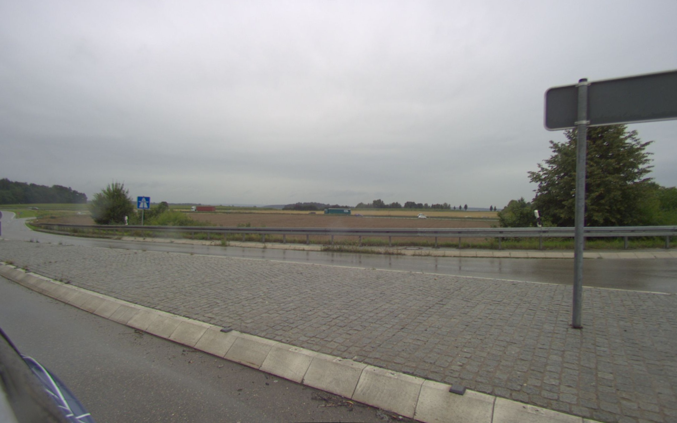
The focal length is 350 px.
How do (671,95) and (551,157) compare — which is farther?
(551,157)

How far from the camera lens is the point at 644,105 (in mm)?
3434

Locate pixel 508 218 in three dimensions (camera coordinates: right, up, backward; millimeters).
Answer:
(9357, -410, -18791)

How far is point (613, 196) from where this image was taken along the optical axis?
14.6 m

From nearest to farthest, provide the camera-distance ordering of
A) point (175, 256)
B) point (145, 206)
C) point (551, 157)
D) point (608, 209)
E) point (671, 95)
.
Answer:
1. point (671, 95)
2. point (175, 256)
3. point (608, 209)
4. point (551, 157)
5. point (145, 206)

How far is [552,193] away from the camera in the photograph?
1658 cm

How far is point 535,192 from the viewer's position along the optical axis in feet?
58.0

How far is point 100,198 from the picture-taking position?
120 ft

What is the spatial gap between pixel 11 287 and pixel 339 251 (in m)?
9.41

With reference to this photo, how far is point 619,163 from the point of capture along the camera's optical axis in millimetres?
15579

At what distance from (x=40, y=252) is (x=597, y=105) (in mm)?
15319

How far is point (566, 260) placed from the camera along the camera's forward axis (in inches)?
427

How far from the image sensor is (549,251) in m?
11.3

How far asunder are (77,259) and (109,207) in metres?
31.2

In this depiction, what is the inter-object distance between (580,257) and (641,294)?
23.8 feet

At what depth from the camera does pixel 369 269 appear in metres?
13.9

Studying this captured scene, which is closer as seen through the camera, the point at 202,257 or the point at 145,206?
the point at 202,257

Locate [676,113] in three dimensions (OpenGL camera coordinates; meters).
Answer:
(3.21, 0.88, -3.29)

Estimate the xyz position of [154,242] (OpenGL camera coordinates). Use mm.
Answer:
(-10191, -1779, -20102)

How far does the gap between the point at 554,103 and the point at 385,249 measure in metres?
9.66

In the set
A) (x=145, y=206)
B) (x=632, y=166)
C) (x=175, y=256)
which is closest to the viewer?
(x=175, y=256)

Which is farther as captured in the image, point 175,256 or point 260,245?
point 260,245

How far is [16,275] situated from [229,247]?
9.04 meters
